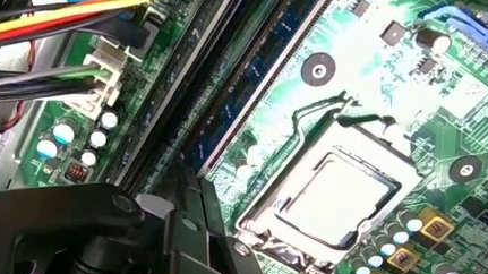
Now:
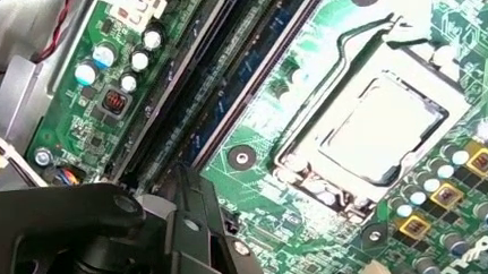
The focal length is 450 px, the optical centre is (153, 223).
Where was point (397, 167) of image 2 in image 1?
[355, 232]
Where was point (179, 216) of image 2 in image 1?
on the gripper
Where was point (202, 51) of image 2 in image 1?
[160, 125]
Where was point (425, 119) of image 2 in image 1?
[378, 190]
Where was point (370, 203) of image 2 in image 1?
[330, 264]
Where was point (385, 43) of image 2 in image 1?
[337, 121]
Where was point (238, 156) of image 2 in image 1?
hidden
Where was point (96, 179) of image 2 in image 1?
hidden
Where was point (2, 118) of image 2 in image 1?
out of view
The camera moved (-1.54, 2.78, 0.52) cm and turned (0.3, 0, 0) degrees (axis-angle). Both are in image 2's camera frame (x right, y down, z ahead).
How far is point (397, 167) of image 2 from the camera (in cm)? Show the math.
Match in image 1: (355, 232)
Lens distortion: small
Corrected for the turn = (355, 232) rotated by (-0.3, 0, 0) degrees = (355, 234)
Parallax in y = 234 − 167 = 67 px
Pixels from centre = 234 − 223 = 11 px
Depth = (focal length × move down − pixels from centre × move ahead) / parallax = (450 × 2.78 − 11 × 0.52) / 67 = (1251 − 5.72) / 67 = 1245.28 / 67 = 18.6 cm
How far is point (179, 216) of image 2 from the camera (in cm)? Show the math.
Match in image 1: it moves with the camera, so can't triangulate
Depth ≈ 12.2 cm
